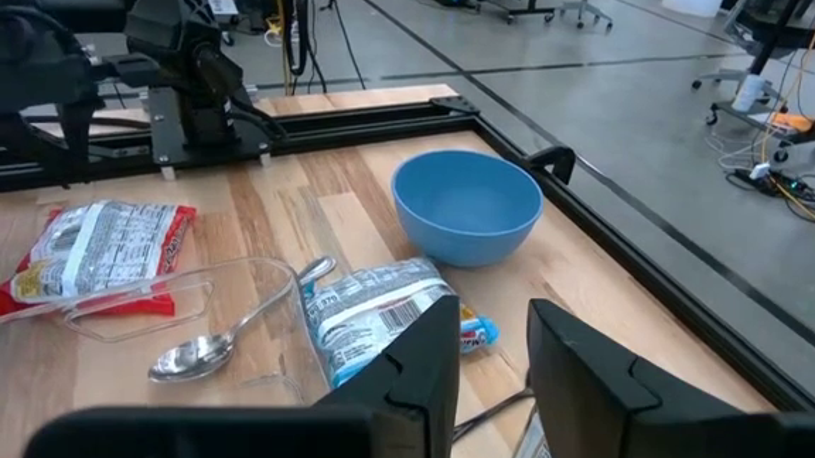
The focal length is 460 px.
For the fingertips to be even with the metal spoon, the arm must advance 19.0 centimeters.
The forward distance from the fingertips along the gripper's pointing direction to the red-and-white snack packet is 26.1 centimeters.
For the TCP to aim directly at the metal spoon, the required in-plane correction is 19.8 centimeters to the left and 14.4 centimeters down.
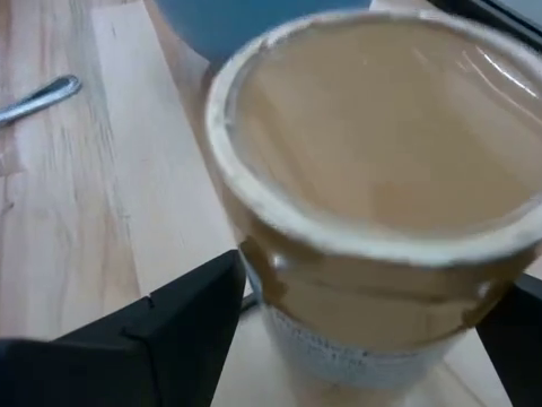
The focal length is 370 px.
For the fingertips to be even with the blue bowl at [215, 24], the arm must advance 11.4 centimeters.
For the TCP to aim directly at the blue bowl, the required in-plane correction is 6.6 centimeters to the left and 7.7 centimeters up.
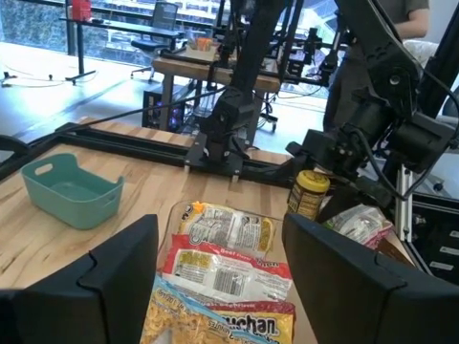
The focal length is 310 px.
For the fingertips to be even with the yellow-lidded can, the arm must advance 35.2 centimeters.
